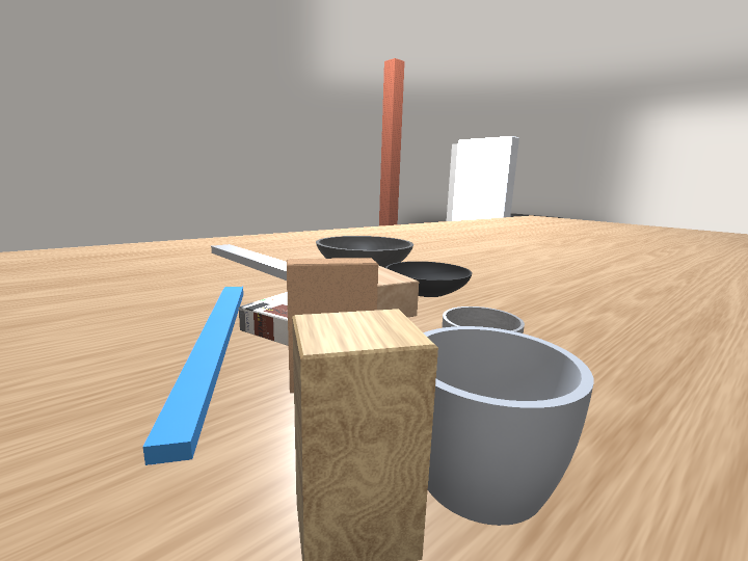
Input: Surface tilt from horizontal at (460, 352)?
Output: Approx. 87°.
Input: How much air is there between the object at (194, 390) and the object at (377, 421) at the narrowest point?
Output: Approx. 5.2 centimeters.
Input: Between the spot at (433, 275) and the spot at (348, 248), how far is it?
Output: Approx. 17.4 centimeters.
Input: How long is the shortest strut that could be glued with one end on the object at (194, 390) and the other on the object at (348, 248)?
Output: Approx. 13.0 centimeters.
